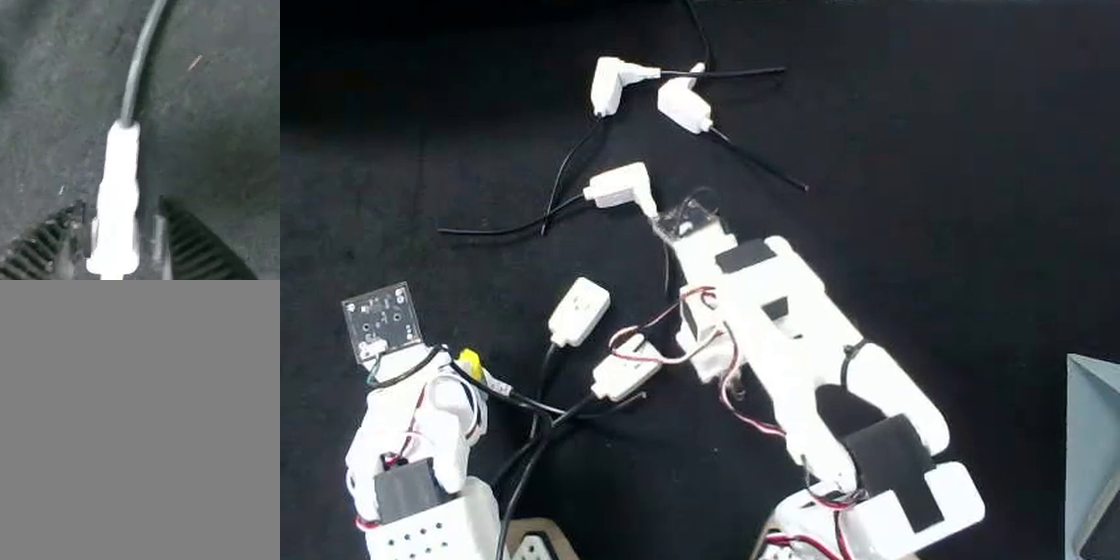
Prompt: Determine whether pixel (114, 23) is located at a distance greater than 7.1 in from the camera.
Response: No.

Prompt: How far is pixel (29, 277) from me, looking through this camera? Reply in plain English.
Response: It's about 3.8 in away.

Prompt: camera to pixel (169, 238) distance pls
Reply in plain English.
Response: 4.3 in, roughly.

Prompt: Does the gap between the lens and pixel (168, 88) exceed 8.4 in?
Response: No.

